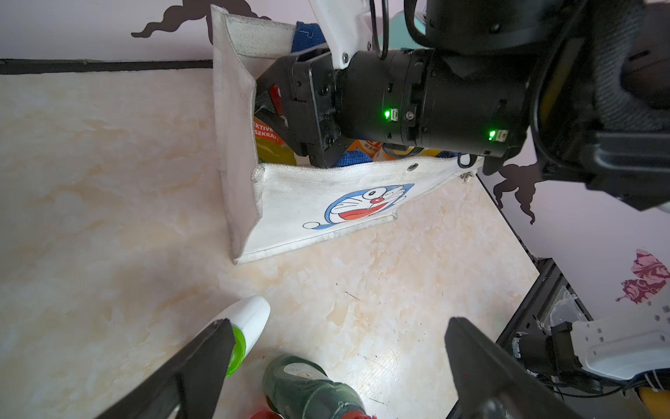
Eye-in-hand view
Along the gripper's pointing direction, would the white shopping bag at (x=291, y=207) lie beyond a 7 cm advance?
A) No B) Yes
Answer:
B)
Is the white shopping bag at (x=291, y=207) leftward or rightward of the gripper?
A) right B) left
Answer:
B)
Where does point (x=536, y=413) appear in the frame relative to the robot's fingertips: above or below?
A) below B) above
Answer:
A)
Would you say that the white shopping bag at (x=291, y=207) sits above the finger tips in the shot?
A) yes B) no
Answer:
A)
